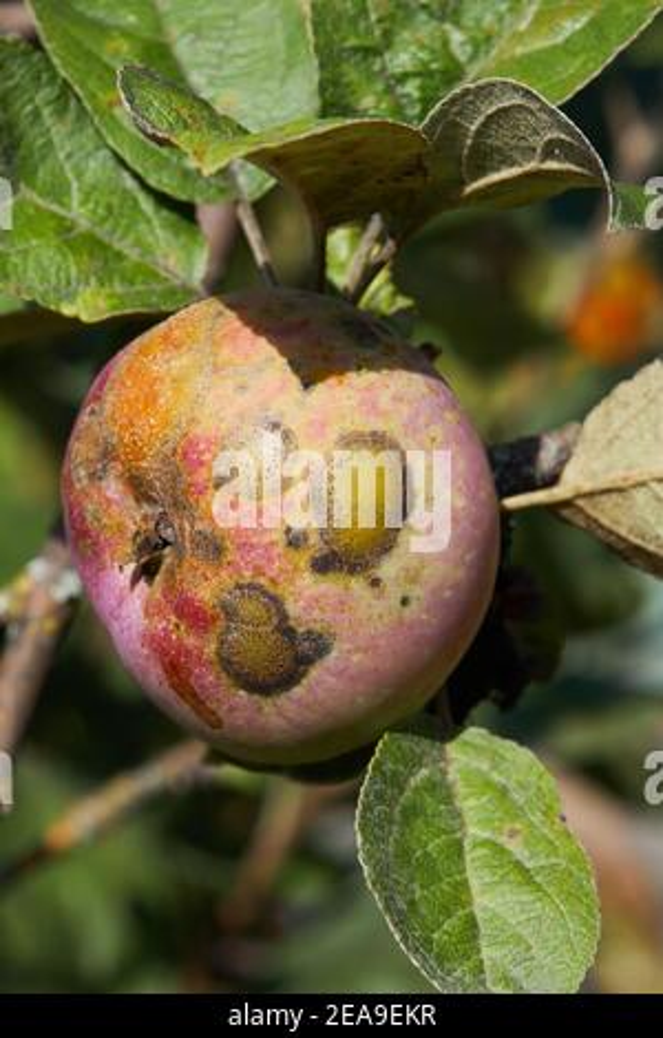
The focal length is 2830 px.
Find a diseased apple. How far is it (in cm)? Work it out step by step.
Pixel: (279, 581)
Endpoints: (204, 303), (350, 749)
Span in pixels = √((350 − 204)² + (749 − 303)²) = 469 px
Actual span ≈ 6.9 cm
Depth = focal length × actual span ÷ span in pixels = 2830 × 6.9 ÷ 469 = 41.6 cm
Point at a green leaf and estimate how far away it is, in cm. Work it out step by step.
Pixel: (385, 151)
Endpoints: (138, 124), (602, 168)
Span in pixels = √((602 − 138)² + (168 − 124)²) = 466 px
Actual span ≈ 6.7 cm
Depth = focal length × actual span ÷ span in pixels = 2830 × 6.7 ÷ 466 = 40.7 cm
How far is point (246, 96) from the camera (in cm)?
47.5
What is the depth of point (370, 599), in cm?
40.7
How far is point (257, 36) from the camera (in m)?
0.478
